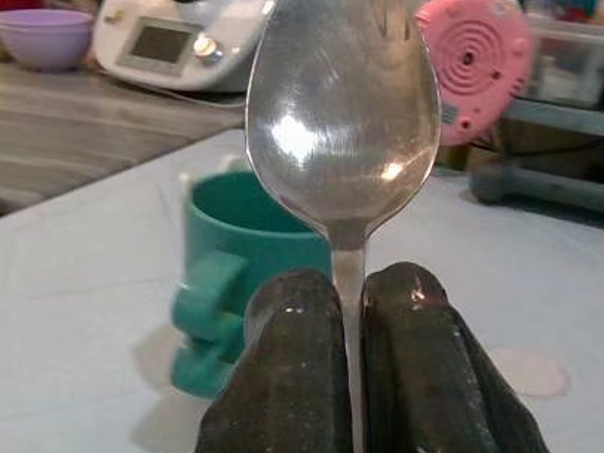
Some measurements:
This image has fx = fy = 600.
the point at (x=527, y=382) depth estimate (m): 0.314
distance from camera to the spoon seen at (x=345, y=100) (m): 0.122
closer one (the point at (x=30, y=183), the mug seen at (x=227, y=278)): mug seen at (x=227, y=278)
the point at (x=12, y=67) vs the point at (x=435, y=361) farther: point at (x=12, y=67)
proximity winner the point at (x=312, y=124) vs the point at (x=374, y=287): point at (x=374, y=287)
the point at (x=218, y=186) depth from viewpoint (m): 0.265
d(the point at (x=12, y=67), the spoon seen at (x=345, y=100)) (m): 0.995
